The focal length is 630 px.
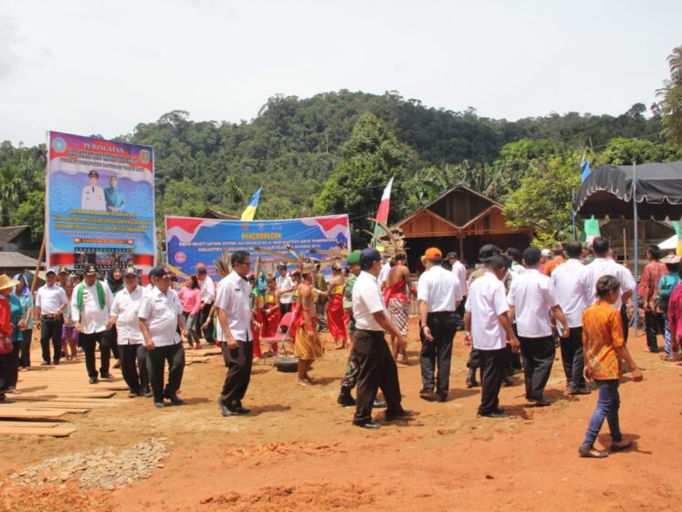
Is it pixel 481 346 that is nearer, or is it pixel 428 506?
pixel 428 506

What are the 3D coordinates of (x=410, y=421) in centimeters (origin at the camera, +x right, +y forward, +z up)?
(72, 661, -171)

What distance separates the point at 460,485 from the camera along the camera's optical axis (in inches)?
182

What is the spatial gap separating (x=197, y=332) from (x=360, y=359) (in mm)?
7996

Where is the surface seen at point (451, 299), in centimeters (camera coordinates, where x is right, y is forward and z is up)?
(127, 732, -50)

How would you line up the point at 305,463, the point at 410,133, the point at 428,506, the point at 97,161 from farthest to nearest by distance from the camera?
the point at 410,133 > the point at 97,161 > the point at 305,463 > the point at 428,506

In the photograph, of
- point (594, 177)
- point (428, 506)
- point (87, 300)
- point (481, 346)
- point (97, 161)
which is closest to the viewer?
point (428, 506)

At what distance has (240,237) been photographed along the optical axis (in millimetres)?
18048

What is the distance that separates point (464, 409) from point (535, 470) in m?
2.05

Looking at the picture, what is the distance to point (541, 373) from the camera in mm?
6880

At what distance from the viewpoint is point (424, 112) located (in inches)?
3047

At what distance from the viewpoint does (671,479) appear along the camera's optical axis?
463 cm

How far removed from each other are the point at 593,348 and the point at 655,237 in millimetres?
26060

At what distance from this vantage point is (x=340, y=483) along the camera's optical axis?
4756 millimetres

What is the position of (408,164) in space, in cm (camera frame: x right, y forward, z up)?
(438, 4127, 596)

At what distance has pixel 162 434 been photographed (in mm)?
6445

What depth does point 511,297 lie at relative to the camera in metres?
7.09

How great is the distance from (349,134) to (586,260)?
6945 centimetres

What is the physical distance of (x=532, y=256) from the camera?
6963mm

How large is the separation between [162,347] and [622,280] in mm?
5608

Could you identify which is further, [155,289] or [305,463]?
[155,289]

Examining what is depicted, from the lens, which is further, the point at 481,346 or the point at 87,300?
the point at 87,300

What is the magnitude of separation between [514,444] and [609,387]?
3.16ft
